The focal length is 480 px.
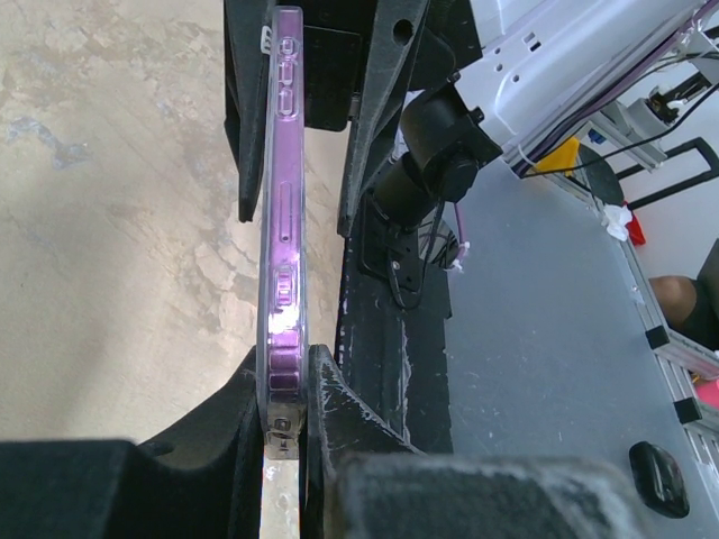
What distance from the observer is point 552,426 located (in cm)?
49.6

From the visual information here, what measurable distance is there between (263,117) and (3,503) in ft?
0.565

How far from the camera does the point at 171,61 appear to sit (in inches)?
18.85

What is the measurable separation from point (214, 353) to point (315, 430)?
26.6 centimetres

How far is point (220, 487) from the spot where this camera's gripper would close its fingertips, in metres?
0.081

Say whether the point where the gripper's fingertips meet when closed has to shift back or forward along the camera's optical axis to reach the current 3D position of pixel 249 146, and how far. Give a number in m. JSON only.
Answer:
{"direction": "forward", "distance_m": 0.035}

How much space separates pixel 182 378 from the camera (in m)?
0.311

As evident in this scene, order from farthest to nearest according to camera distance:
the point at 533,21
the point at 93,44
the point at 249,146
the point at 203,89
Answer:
the point at 203,89, the point at 93,44, the point at 533,21, the point at 249,146

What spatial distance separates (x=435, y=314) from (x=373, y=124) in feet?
1.058

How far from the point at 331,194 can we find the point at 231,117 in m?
0.283

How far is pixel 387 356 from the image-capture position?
1.382 feet

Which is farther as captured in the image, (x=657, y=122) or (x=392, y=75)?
(x=657, y=122)

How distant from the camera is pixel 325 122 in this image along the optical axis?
24.7 centimetres

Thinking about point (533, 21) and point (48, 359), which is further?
point (533, 21)

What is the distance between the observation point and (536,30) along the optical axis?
15.37 inches

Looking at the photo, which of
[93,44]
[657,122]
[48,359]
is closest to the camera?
[48,359]

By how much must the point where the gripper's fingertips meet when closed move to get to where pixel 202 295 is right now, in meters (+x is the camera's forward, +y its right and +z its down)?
(0.207, -0.098, -0.007)

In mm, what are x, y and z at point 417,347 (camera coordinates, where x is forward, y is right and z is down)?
(445, 52, 71)

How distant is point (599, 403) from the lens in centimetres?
56.9

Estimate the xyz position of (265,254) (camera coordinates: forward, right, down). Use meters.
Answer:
(0.108, -0.021, -0.003)

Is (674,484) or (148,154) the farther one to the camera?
(674,484)

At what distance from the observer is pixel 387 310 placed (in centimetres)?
45.5

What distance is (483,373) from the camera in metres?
0.479

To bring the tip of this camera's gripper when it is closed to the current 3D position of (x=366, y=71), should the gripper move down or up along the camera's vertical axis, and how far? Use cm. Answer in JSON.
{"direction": "up", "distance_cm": 10.3}

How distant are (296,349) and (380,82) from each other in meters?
0.127

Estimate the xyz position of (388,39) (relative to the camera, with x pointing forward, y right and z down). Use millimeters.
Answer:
(188, 11, -89)

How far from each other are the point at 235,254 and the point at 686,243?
246.3 cm
